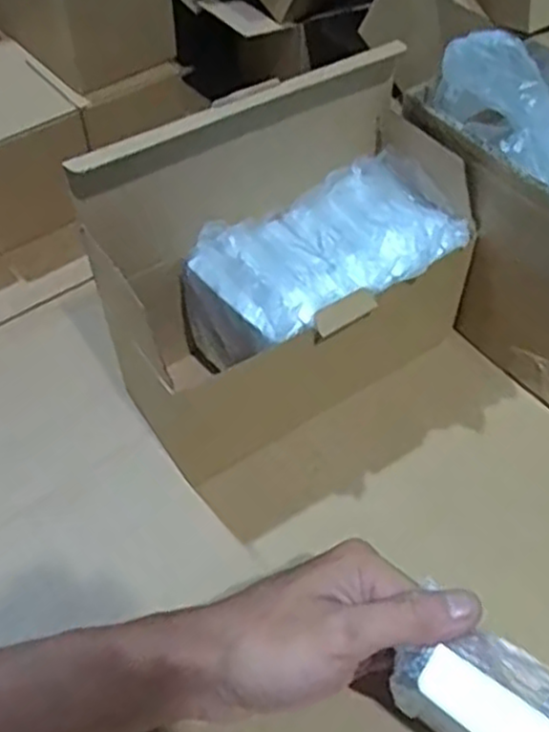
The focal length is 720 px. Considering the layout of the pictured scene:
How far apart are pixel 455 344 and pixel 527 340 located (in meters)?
0.060

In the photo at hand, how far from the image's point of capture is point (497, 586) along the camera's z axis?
0.421 m

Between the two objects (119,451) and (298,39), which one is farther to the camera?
(298,39)

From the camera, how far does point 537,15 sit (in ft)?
1.343

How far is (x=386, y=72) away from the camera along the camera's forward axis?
431 mm

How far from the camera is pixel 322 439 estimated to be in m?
0.466

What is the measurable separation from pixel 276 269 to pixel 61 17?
0.926 ft

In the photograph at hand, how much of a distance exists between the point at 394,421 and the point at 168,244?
18.4cm

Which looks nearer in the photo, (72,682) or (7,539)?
(72,682)

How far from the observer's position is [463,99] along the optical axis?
465mm

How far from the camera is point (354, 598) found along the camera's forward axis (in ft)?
1.028

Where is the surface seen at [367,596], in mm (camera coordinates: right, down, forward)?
(40, 98, 317)

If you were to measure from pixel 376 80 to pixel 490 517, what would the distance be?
27.3 centimetres

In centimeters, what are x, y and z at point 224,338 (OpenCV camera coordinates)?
(-3.1, -1.7, 44.8)

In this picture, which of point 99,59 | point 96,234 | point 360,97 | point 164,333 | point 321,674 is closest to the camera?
point 321,674

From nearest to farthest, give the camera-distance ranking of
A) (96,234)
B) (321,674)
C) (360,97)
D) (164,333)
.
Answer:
(321,674)
(96,234)
(360,97)
(164,333)

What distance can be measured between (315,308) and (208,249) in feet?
0.265

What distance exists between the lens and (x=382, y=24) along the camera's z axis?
50.3 centimetres

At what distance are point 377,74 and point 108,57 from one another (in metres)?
0.254

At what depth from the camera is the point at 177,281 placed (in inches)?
17.68

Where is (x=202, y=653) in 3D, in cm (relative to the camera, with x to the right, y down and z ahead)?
(-2.9, 11.7, 30.7)

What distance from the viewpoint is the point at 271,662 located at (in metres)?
0.294
